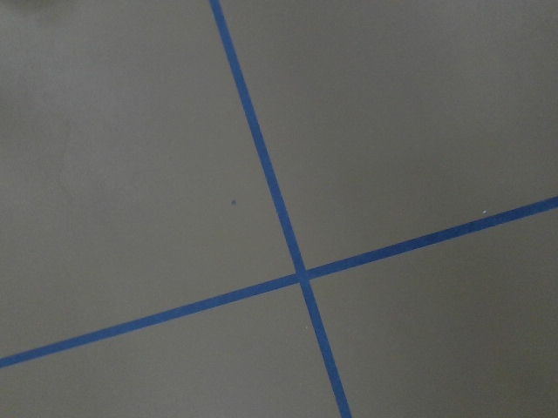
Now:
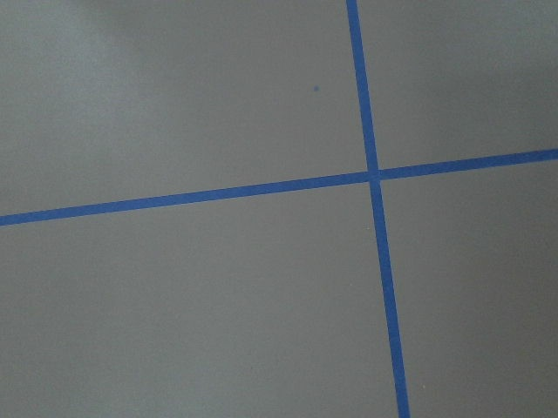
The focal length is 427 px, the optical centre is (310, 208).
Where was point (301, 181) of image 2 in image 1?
[236, 293]
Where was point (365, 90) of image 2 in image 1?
[281, 194]
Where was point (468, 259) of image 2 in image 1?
[404, 342]
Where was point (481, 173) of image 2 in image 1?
[403, 257]
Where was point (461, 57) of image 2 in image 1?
[366, 147]
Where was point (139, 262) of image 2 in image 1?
[101, 394]
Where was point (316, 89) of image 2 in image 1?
[235, 201]
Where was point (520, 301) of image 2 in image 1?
[461, 375]
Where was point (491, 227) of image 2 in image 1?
[421, 308]
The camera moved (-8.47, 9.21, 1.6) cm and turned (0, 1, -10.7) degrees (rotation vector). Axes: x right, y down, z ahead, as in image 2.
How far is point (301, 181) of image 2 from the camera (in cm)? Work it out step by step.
Same point in image 1: (236, 293)
Lens distortion: small
Corrected for the turn = (236, 293) rotated by (0, -1, 10.7) degrees = (214, 277)
Disparity in y = 277 - 181 = 96 px
Pixels from centre = 277 - 208 = 69 px
Depth = (focal length * move down - pixels from centre * move ahead) / disparity = (427 * 9.21 - 69 * 1.6) / 96 = (3932.67 - 110.4) / 96 = 3822.27 / 96 = 39.8 cm
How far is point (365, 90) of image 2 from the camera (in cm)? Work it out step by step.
Same point in image 1: (281, 194)
Lens distortion: small
Corrected for the turn = (281, 194) rotated by (0, -1, 10.7) degrees = (277, 188)
Disparity in y = 188 - 90 = 98 px
Pixels from centre = 188 - 208 = -20 px
Depth = (focal length * move down - pixels from centre * move ahead) / disparity = (427 * 9.21 - (-20) * 1.6) / 98 = (3932.67 - (-32)) / 98 = 3964.67 / 98 = 40.5 cm
